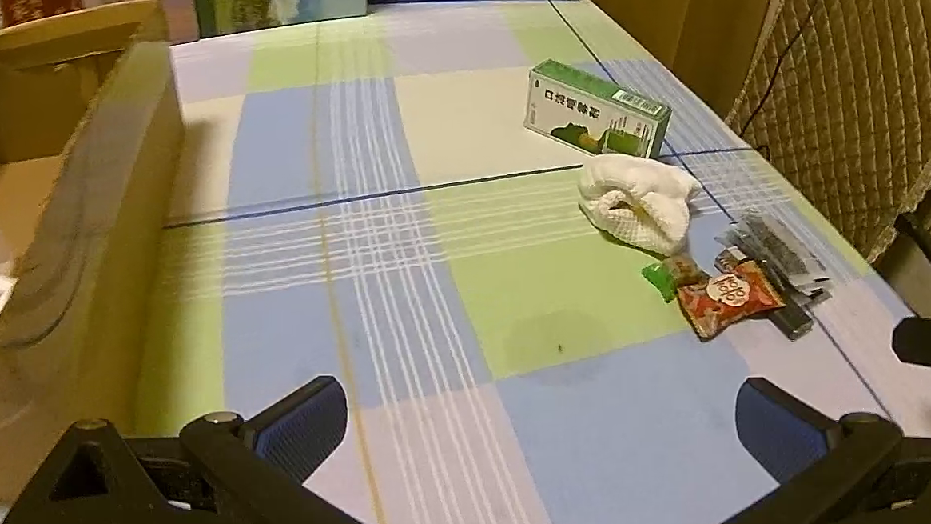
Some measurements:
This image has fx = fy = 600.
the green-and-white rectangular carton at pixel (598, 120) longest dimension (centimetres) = 12
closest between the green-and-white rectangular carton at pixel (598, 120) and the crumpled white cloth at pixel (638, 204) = crumpled white cloth
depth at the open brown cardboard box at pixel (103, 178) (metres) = 0.25
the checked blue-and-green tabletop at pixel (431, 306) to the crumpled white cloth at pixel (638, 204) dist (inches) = 6
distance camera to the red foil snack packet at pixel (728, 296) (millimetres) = 368
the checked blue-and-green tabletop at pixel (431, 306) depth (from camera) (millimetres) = 353
